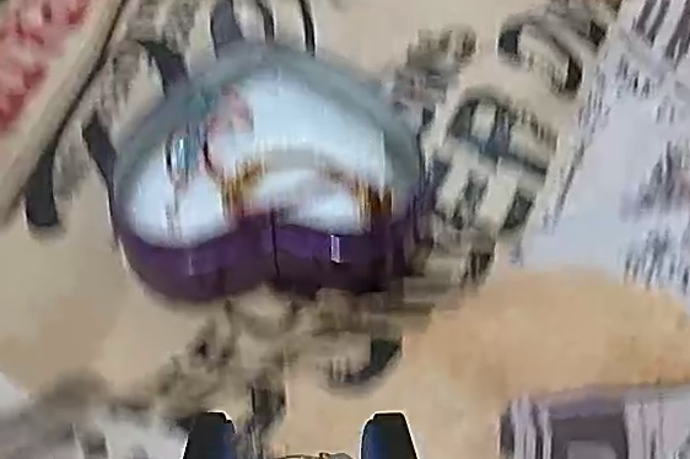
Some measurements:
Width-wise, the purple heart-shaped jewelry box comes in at 10.0 cm.
